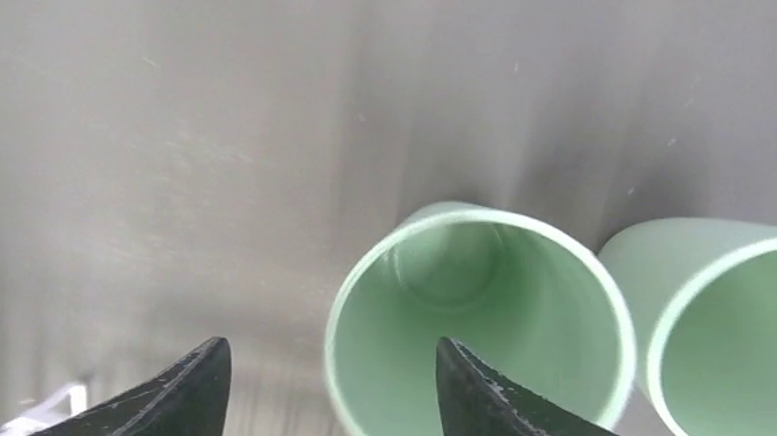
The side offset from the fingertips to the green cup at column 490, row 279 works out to 7.8 centimetres right.
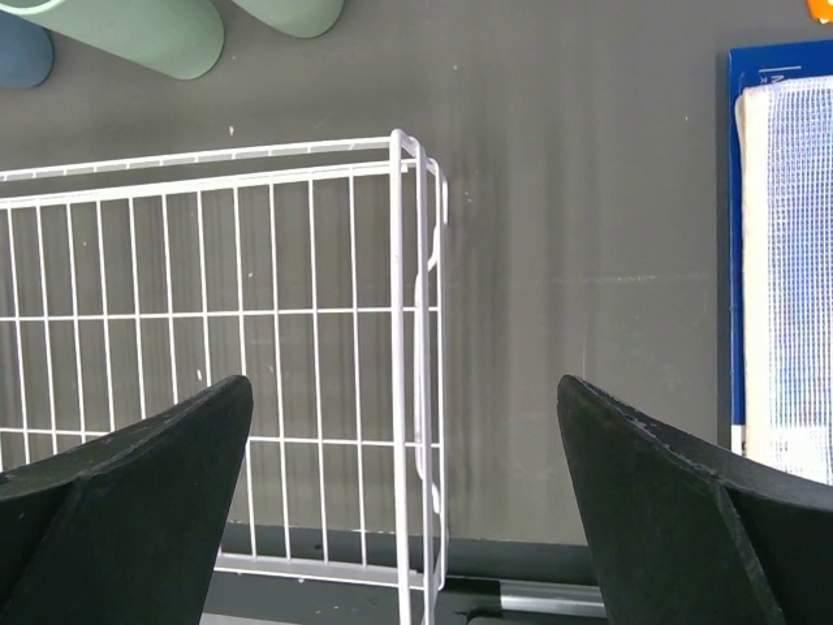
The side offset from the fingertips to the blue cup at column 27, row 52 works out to 28.3 centimetres left.
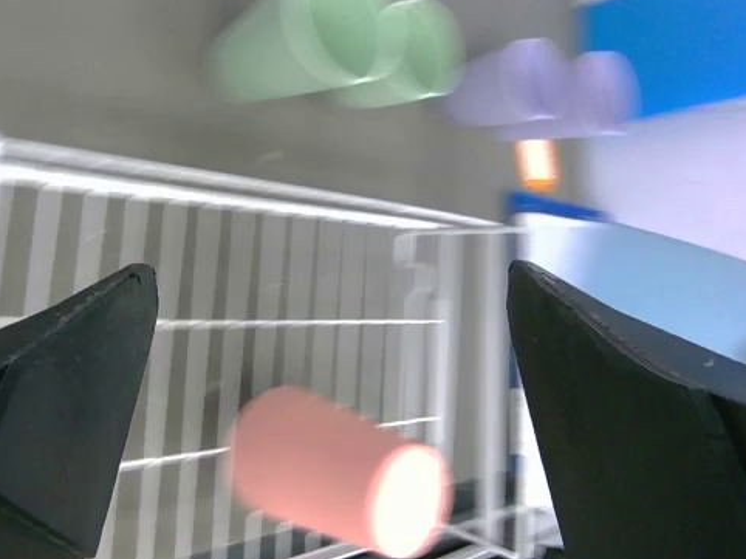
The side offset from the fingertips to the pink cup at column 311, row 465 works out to 0.9 centimetres left.
